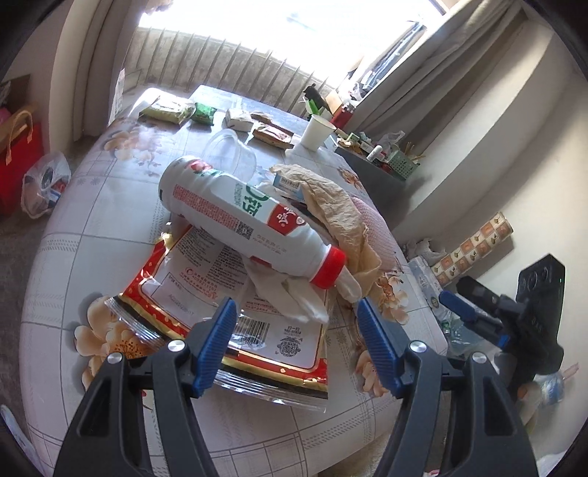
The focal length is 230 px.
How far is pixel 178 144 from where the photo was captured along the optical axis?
1.019 ft

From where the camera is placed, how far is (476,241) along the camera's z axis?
1.17m

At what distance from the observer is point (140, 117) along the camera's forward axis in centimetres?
30.5

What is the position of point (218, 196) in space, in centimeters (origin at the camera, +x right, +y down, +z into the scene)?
(-6.6, -4.4, 18.4)

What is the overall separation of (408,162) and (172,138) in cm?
128.7

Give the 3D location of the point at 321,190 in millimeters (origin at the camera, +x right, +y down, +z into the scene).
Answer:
(32, -67, 263)

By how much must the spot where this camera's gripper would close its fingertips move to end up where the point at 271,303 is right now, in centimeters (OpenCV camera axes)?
(-1.9, 1.4, 6.1)

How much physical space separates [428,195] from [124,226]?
1480 mm

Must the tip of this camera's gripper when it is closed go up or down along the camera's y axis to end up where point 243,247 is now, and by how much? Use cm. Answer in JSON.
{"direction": "up", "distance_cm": 3.5}

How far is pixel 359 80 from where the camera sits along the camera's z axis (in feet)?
4.64

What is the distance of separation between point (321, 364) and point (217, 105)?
0.76m

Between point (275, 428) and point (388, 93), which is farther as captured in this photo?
point (388, 93)

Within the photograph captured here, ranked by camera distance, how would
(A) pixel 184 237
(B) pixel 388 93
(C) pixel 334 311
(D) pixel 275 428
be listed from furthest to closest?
(B) pixel 388 93 > (C) pixel 334 311 > (A) pixel 184 237 > (D) pixel 275 428

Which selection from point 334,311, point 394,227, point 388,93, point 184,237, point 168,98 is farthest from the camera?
point 394,227

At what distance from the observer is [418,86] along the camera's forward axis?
0.94m

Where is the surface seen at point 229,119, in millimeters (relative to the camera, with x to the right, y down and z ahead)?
(-141, -277, 418)

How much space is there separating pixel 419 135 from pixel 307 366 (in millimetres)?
1613

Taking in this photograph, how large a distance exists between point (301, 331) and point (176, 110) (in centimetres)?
44.6

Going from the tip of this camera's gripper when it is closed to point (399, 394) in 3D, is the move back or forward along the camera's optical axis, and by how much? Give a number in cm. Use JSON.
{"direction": "back", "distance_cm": 6.9}

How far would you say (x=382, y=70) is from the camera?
1.23 metres

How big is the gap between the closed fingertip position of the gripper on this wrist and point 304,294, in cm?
6.3

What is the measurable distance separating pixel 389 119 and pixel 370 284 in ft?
4.45

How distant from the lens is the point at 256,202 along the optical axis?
0.19 metres

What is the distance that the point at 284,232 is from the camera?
18.7cm

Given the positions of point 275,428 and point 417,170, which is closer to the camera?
point 275,428

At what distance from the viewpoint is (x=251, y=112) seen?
2.139 feet
